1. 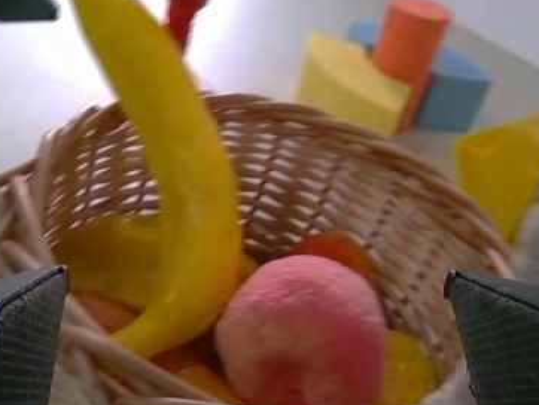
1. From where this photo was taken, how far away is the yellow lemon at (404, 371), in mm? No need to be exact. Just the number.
239
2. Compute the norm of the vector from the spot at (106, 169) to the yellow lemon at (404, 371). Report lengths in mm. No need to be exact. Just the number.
156
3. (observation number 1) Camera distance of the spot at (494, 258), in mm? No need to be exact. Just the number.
231
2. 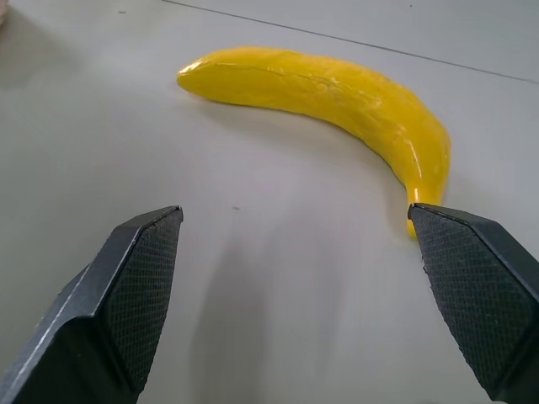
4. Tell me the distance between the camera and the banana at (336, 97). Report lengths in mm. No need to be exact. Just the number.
161
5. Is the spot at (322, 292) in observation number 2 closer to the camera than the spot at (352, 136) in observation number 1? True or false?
true
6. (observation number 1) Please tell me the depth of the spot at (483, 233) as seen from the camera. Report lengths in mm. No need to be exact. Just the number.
240
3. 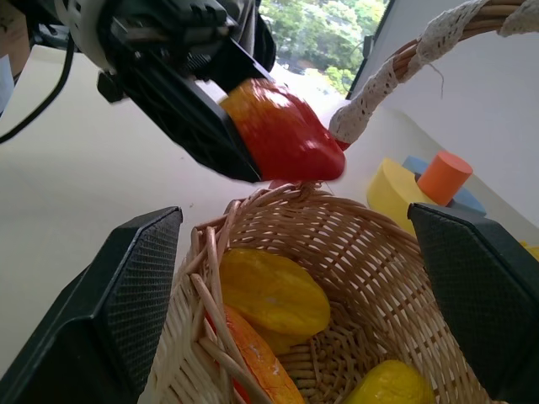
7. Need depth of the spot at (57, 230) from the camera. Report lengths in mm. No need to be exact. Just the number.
268
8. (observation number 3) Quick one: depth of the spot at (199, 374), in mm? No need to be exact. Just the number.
136
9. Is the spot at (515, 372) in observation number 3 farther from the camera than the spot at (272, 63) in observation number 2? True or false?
false
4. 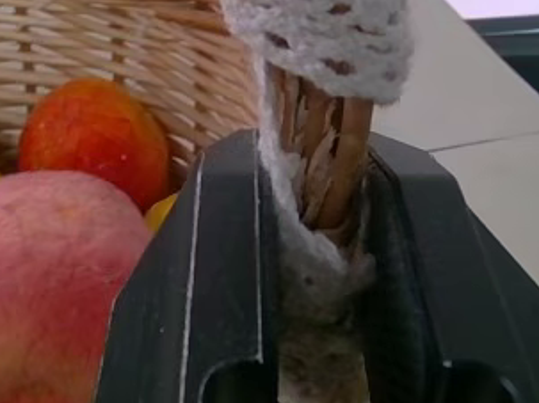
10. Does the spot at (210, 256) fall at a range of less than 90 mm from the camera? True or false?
true
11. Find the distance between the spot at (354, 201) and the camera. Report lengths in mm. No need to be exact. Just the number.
75
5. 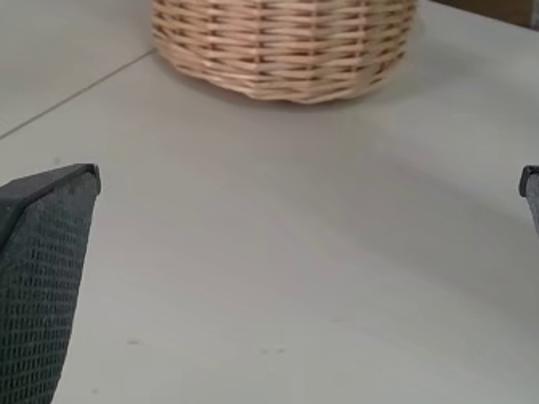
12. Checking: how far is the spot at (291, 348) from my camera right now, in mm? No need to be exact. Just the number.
265
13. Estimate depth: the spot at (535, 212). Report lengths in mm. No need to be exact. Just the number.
102
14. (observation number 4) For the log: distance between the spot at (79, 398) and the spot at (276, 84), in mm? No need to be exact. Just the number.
99
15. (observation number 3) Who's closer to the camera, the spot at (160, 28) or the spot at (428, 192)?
spot at (160, 28)
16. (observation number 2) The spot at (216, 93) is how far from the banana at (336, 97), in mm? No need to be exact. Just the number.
64
